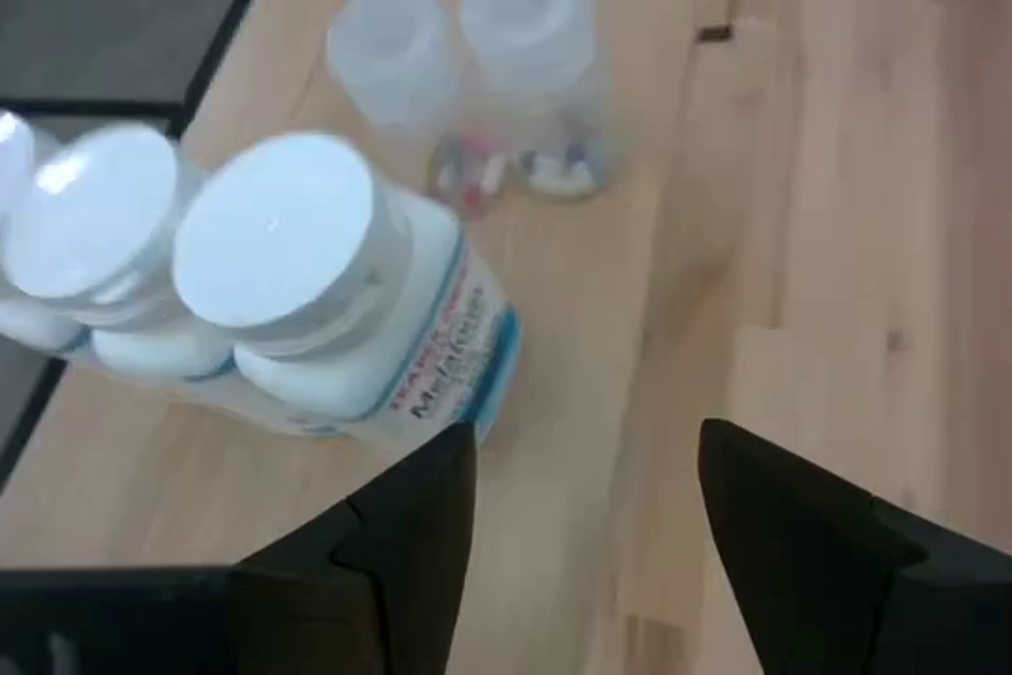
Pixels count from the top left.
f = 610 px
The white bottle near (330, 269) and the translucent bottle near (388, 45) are 3.5 inches apart.
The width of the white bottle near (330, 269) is 1.8 inches.
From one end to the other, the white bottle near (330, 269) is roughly 3.4 inches.
